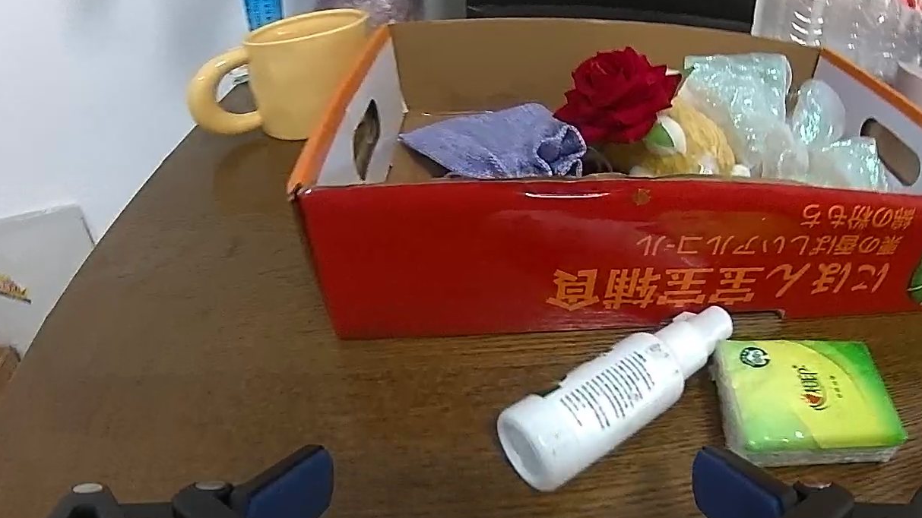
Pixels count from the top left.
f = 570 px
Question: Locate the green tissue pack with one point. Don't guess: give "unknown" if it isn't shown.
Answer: (804, 401)

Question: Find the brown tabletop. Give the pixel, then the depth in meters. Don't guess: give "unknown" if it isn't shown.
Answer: (200, 333), 0.228 metres

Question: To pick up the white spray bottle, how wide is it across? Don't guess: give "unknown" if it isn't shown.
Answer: 0.027 metres

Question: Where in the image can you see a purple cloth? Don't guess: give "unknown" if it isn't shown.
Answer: (496, 150)

